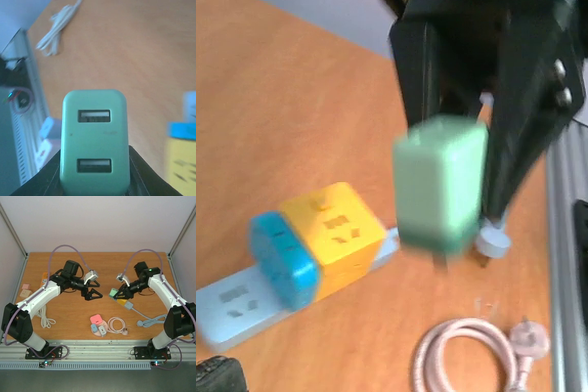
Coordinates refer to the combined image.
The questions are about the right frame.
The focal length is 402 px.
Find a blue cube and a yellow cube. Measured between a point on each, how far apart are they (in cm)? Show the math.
Blue cube: at (283, 260), depth ≈ 25.9 cm
Yellow cube: at (334, 238), depth ≈ 28.1 cm
Difference in the image plane ≈ 3.2 cm
Depth difference = 28.1 − 25.9 = 2.2 cm
Straight-line distance = √(difference in the image plane² + depth difference²) = √(3.2² + 2.2²) = 3.9 cm
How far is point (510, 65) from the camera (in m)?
0.150
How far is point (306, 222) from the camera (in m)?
0.279
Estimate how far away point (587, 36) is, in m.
0.176
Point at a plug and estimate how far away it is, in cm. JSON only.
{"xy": [528, 340], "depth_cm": 36.8}
